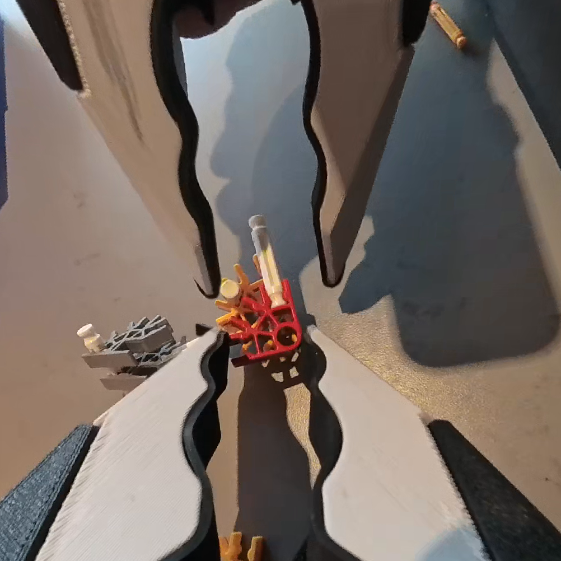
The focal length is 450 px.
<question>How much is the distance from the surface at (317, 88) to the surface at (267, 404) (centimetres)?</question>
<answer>9.7 cm</answer>
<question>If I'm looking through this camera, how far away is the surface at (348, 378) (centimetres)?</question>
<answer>10.6 cm</answer>
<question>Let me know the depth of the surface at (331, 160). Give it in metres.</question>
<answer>0.125 m</answer>
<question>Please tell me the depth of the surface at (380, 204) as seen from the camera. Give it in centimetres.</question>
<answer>18.0 cm</answer>
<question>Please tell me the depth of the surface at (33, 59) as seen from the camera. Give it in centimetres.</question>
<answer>30.0 cm</answer>
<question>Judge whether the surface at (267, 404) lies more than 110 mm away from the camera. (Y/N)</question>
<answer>Y</answer>
